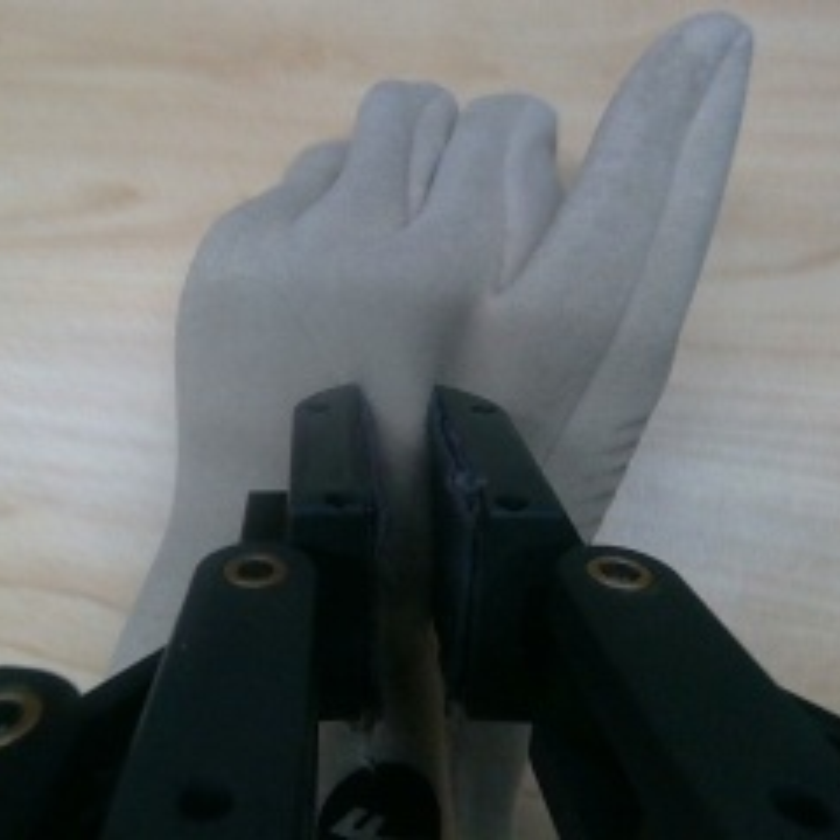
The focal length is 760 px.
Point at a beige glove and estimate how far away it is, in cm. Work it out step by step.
Position in the image: (418, 271)
Opposite edges: (185, 285), (635, 440)
Span in the image = √((635 − 185)² + (440 − 285)²) = 476 px
Real span ≈ 10.2 cm
Distance from the camera = focal length × real span ÷ span in the image = 760 × 10.2 ÷ 476 = 16.3 cm
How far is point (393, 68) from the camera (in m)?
0.226
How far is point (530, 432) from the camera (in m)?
0.143
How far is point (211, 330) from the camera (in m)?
0.172
